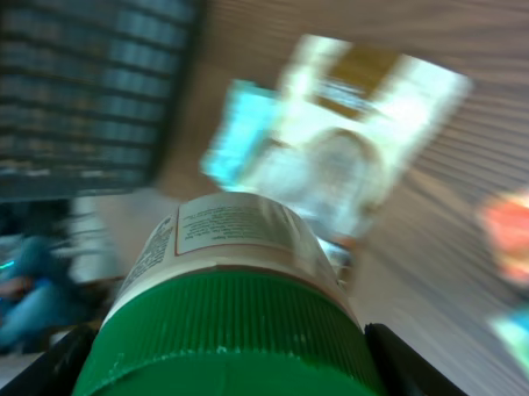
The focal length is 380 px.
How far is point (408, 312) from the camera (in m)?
0.299
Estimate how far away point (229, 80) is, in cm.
49.9
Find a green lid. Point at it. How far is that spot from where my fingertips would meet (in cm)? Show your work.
Where the fingertips would meet: at (240, 345), depth ~ 9.5 cm
Green lid: at (229, 343), depth ~ 6.3 cm
Forward = object depth - fingertip depth = 6.3 - 9.5 = -3.2 cm
Right of the fingertips ~ -0.2 cm
Down from the fingertips ~ -1.2 cm
Distance = sqrt(forward**2 + right**2 + down**2) = sqrt((-3.2)**2 + (-0.2)**2 + (-1.2)**2) = 3.4 cm
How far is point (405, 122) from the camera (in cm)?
28.6
